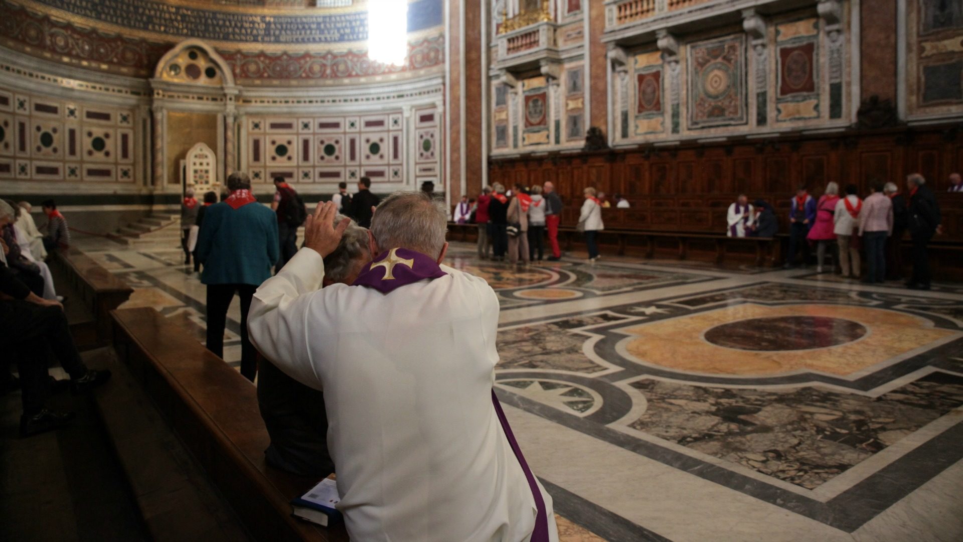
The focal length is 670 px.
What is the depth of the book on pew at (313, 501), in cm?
177.2
